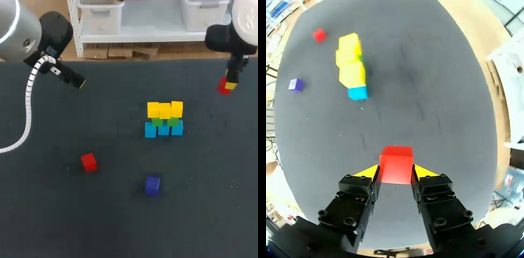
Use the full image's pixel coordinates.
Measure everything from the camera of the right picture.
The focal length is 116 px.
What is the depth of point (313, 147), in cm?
22.4
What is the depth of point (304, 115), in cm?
22.3
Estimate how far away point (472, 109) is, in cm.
23.8
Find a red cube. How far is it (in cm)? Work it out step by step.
Location: (395, 163)
Edges: (379, 163), (412, 166)
Apparent span = sqrt((412 - 379)^2 + (166 - 163)^2) = 33 px
Physical span ≈ 2.9 cm
Distance = focal length * physical span / apparent span = 116 * 2.9 / 33 = 10.2 cm
